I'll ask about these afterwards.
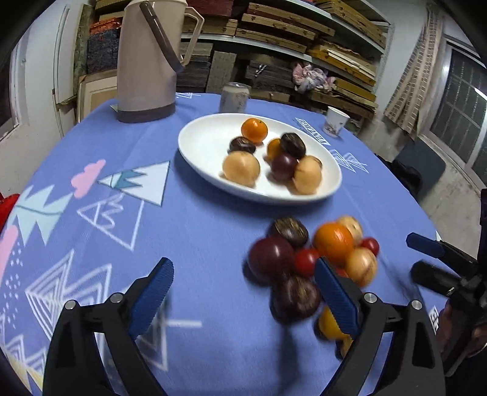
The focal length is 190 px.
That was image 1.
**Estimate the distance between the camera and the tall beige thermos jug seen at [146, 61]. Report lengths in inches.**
9.9

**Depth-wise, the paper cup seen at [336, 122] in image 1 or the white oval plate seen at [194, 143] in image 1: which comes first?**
white oval plate

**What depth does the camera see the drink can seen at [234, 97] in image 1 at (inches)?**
14.5

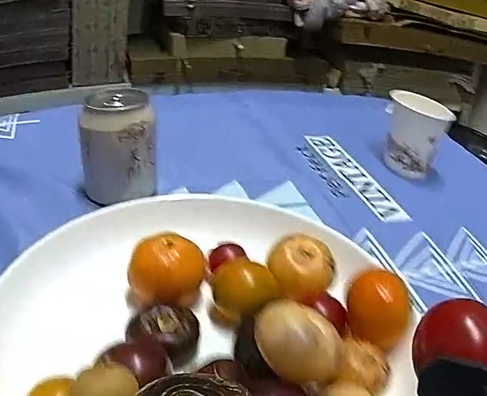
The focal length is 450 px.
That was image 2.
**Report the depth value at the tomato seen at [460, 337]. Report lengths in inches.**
4.3

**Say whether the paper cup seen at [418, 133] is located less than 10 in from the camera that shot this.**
no

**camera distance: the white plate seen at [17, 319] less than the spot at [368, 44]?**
yes

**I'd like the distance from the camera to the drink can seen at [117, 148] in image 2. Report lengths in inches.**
13.5

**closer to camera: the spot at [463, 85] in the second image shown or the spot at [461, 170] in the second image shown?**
spot at [461, 170] in the second image shown

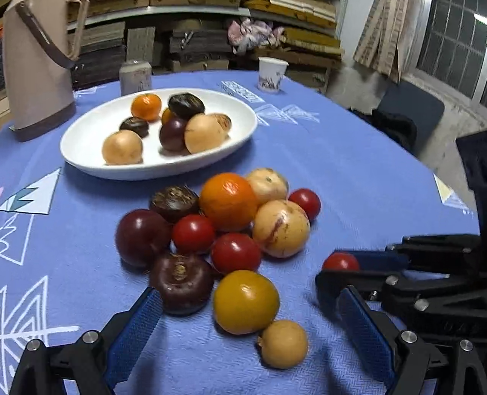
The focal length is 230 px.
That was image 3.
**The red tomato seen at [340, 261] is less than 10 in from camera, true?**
yes

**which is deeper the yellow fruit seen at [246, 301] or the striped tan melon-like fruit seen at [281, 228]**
striped tan melon-like fruit

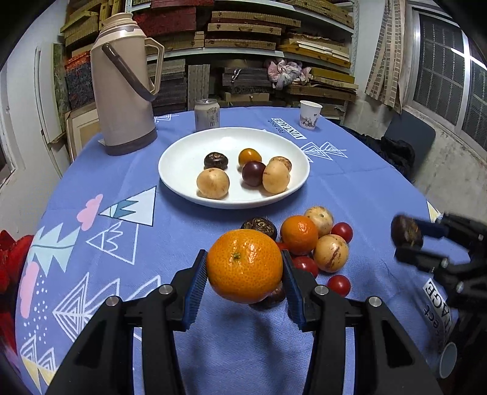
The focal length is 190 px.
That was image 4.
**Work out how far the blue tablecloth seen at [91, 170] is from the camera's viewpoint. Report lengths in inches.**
13.0

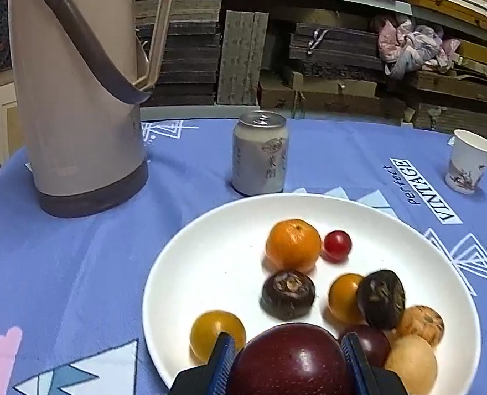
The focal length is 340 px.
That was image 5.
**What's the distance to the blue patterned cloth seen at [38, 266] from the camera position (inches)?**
11.7

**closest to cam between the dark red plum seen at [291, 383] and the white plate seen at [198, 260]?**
dark red plum

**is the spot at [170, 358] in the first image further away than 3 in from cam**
yes

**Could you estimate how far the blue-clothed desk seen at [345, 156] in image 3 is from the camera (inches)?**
12.6

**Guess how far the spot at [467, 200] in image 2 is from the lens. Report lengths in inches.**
18.4

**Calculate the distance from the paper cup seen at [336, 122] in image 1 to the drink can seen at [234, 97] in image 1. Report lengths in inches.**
12.4

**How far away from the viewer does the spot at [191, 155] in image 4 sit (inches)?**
13.8

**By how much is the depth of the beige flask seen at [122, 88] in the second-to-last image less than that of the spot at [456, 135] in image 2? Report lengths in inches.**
52.0

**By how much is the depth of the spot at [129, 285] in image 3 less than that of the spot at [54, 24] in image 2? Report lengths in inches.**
39.7

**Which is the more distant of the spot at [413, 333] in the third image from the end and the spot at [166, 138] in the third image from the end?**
spot at [166, 138] in the third image from the end

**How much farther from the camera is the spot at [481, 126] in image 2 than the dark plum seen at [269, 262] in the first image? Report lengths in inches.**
60.6

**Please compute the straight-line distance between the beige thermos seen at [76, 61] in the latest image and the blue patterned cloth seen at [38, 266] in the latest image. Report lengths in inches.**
8.0

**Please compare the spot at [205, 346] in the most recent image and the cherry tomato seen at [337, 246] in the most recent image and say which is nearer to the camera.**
spot at [205, 346] in the most recent image

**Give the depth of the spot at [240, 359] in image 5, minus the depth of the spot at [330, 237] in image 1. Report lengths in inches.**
-2.6

